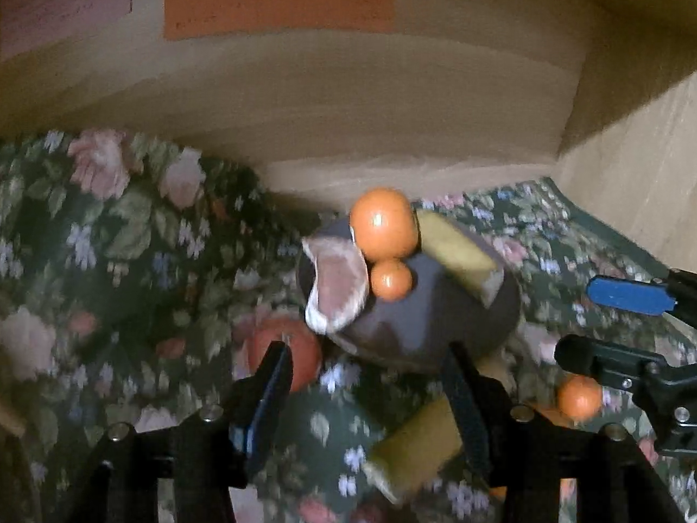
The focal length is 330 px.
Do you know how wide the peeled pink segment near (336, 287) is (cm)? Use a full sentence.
The span of the peeled pink segment near (336, 287) from edge to edge is 4.2 cm.
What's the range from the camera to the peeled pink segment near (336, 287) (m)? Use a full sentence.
Relative to the camera, the peeled pink segment near (336, 287) sits at a depth of 0.235 m.
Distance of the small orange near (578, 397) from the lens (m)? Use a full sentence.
The depth of the small orange near (578, 397) is 0.182 m.
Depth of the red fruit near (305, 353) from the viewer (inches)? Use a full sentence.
Seen from the camera, the red fruit near (305, 353) lies at a depth of 7.5 in.
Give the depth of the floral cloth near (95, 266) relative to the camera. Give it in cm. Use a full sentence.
The floral cloth near (95, 266) is at a depth of 16.1 cm.
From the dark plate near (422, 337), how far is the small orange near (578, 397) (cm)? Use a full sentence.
Going straight from the dark plate near (422, 337) to the small orange near (578, 397) covers 12.6 cm.
